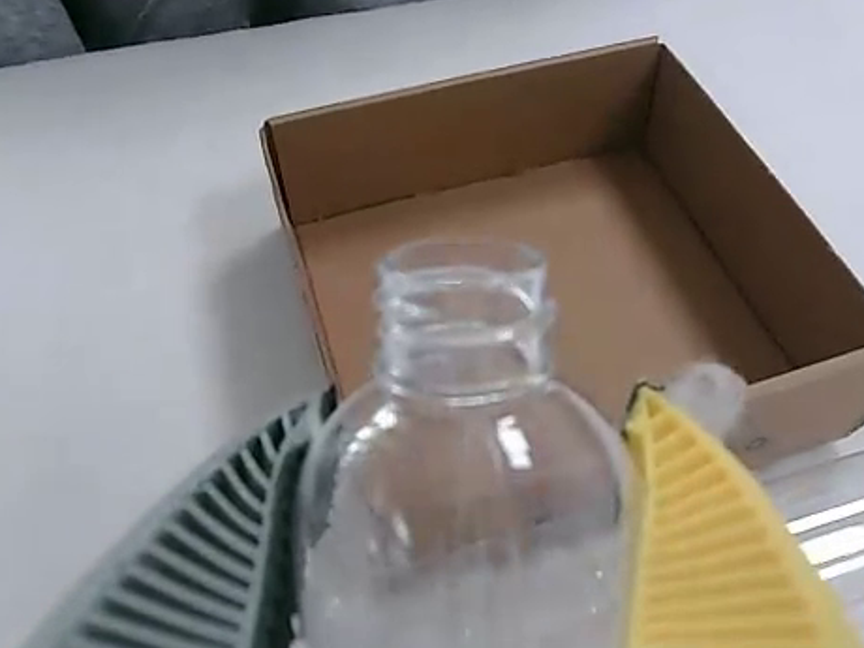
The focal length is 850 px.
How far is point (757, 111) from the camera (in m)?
0.399
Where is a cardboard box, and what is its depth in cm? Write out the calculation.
Pixel: (769, 237)
Opposite edges: (545, 61), (619, 406)
Size in pixels = √((619 − 545)² + (406 − 61)²) = 353 px
Real size ≈ 14.0 cm
Distance = focal length × real size / size in pixels = 850 × 14.0 / 353 = 33.7 cm
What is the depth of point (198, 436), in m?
0.303
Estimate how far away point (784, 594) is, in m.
0.088
